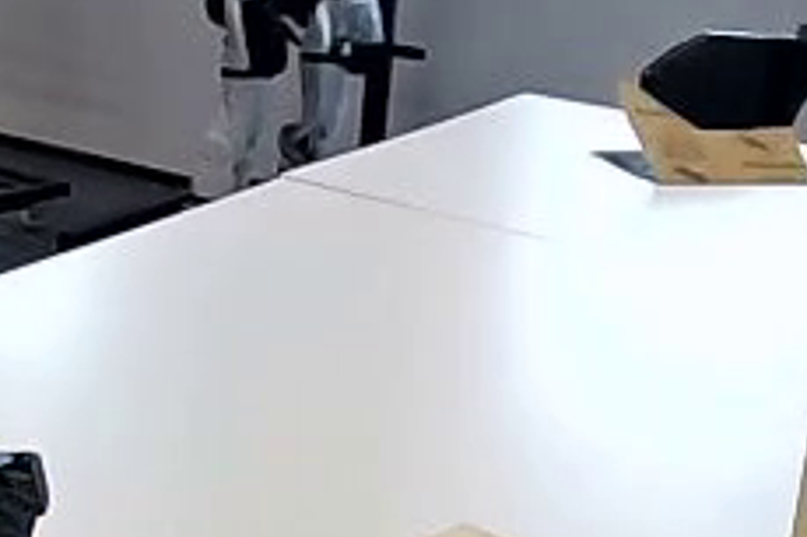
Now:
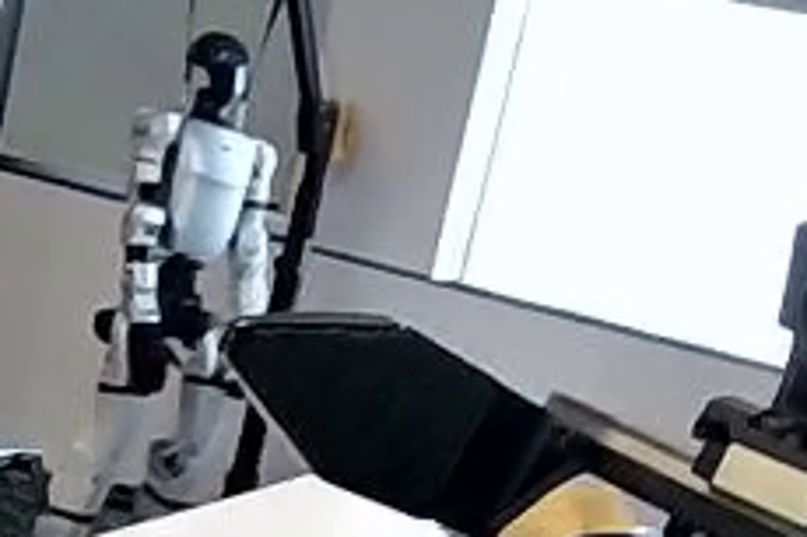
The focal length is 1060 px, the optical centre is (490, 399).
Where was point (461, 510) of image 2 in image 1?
moved
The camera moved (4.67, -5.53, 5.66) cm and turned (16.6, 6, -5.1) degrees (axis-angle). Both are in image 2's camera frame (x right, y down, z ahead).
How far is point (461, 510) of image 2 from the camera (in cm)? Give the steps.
In image 1: it moved, so can't triangulate
Estimated depth ~ 19.4 cm
